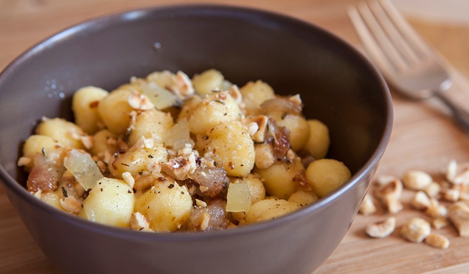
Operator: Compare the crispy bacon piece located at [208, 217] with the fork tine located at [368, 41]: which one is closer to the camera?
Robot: The crispy bacon piece.
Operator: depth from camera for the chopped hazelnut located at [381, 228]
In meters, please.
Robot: Around 0.318 meters.
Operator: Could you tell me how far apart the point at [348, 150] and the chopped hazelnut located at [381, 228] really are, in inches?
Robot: Around 1.3 inches.
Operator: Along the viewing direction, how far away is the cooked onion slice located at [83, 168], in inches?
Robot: Around 11.9 inches.
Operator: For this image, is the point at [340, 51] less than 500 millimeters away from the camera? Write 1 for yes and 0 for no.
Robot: 1
